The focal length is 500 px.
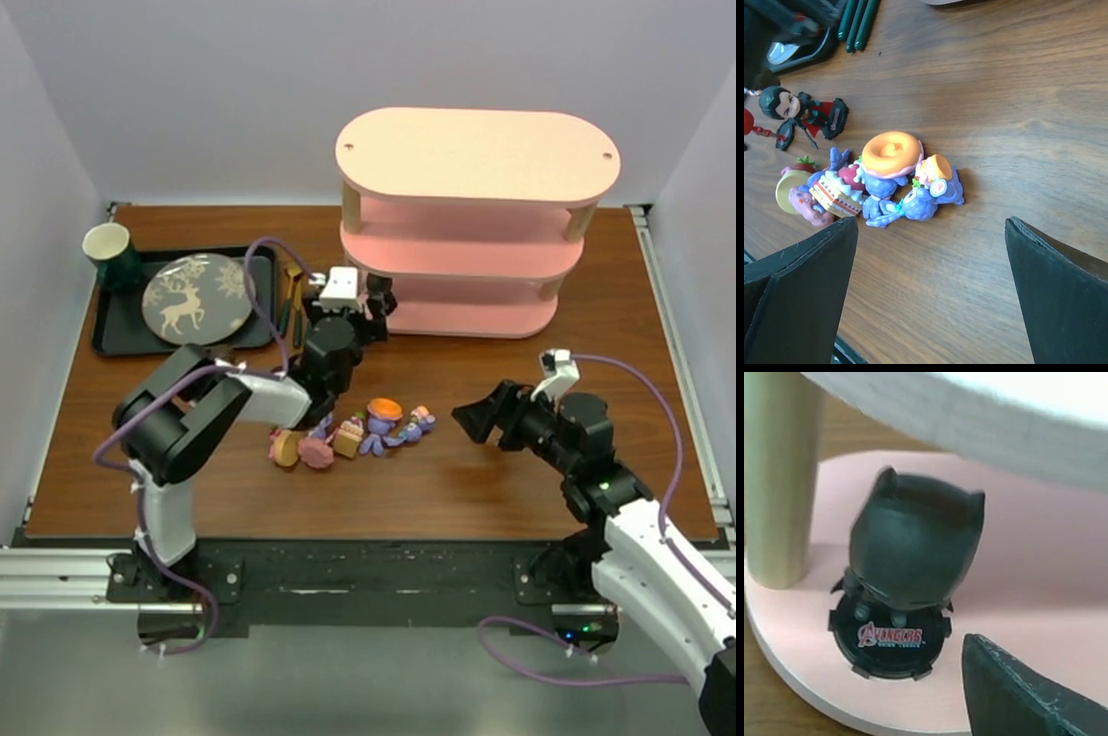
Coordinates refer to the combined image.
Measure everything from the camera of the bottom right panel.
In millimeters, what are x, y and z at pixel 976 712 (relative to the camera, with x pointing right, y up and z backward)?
(13, -41, -133)

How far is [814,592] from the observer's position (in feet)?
0.801

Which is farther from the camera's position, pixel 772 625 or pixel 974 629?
pixel 974 629

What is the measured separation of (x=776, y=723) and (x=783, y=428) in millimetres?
141

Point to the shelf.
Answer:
(1092, 590)

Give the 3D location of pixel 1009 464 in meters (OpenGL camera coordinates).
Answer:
(0.015, 0.016, -0.095)

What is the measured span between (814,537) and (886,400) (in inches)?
7.11

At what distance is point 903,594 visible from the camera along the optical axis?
0.173m

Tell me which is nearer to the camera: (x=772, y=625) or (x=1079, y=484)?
(x=1079, y=484)

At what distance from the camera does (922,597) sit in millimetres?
174

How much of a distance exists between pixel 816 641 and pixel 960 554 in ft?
0.313

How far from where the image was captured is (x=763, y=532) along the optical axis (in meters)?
0.207

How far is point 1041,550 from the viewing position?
300 millimetres

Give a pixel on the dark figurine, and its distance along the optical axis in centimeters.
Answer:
(907, 558), 16.5 centimeters

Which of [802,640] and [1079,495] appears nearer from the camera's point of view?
[802,640]

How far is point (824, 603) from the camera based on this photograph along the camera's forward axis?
0.793ft

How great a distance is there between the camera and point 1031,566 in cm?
29.0

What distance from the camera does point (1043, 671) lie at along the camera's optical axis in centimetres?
25.0

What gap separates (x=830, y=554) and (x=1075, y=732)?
19.5cm
